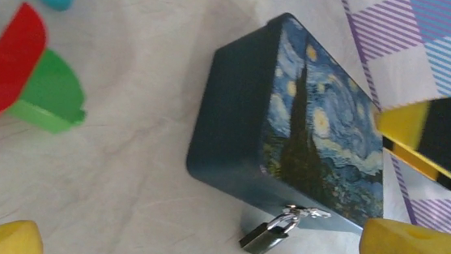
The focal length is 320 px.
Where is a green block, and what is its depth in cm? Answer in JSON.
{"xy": [48, 92], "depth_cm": 15.7}
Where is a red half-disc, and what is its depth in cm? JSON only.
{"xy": [3, 71], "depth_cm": 14.6}
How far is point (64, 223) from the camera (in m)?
0.179
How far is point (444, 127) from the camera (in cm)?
20.7
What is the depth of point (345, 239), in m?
0.376
